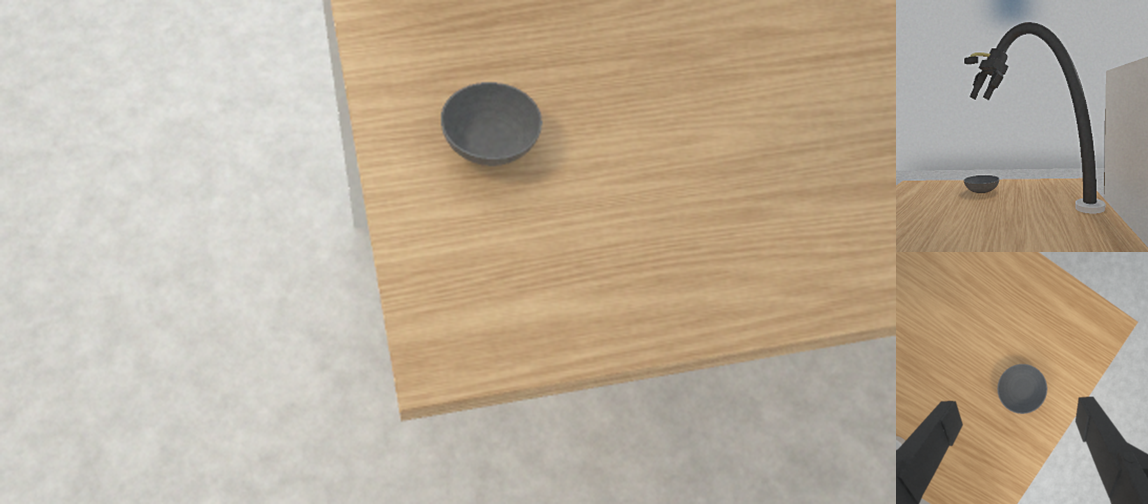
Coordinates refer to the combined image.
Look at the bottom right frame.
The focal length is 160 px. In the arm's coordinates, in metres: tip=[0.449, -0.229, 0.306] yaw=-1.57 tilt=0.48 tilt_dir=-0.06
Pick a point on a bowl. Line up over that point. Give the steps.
Bowl: at (1022, 389)
Spot straight below the gripper: (1023, 386)
Offset right in the picture ≈ -0.002 m
Offset up in the picture ≈ -0.006 m
Picture right, in the arm's axes = (cos(yaw), sin(yaw)) = (cos(-1.57), sin(-1.57)) = (0.001, -1.000)
Picture up, in the arm's axes = (-sin(yaw), cos(yaw)) = (1.000, 0.001)
Move = offset right × picture right + offset up × picture up = -0.002 × (0.001, -1.000) + (-0.006) × (1.000, 0.001) = (-0.006, 0.002) m
Target = tip + move = (0.449, -0.229) + (-0.006, 0.002) = (0.443, -0.227) m
Length of the move = √((-0.006)² + 0.002²) = 0.006 m
Lined up before the move (within 0.02 m)? 0.006 < 0.02, so yes
